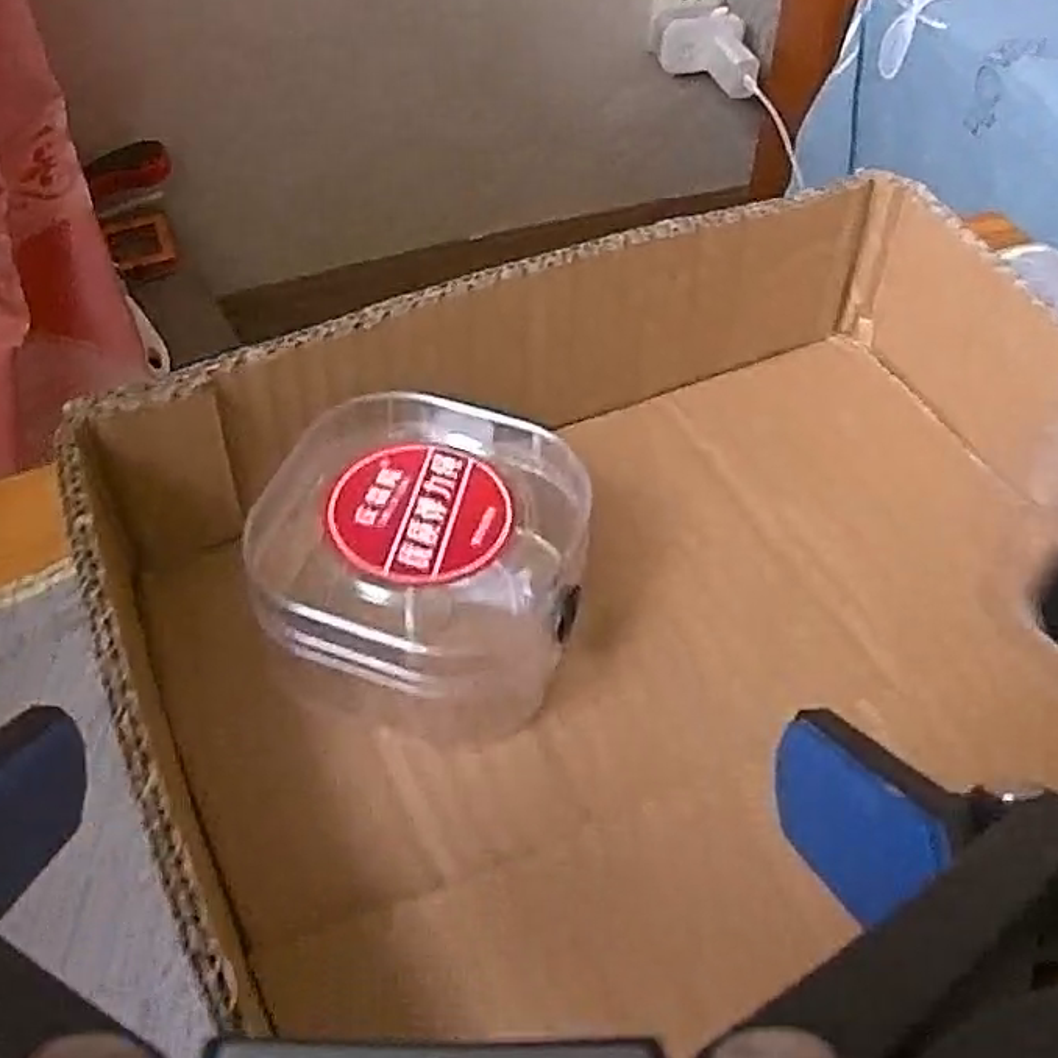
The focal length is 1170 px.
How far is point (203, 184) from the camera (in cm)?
101.0
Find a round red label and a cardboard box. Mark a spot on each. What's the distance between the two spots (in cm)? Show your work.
Round red label: at (406, 515), depth ≈ 25.9 cm
Cardboard box: at (796, 395), depth ≈ 34.2 cm
Gap across the image ≈ 12.0 cm
Depth gap = 34.2 - 25.9 = 8.3 cm
Straight-line distance = sqrt(gap across the image^2 + depth gap^2) = sqrt(12.0^2 + 8.3^2) = 14.6 cm
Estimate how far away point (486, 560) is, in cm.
25.2
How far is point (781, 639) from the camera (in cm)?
28.3
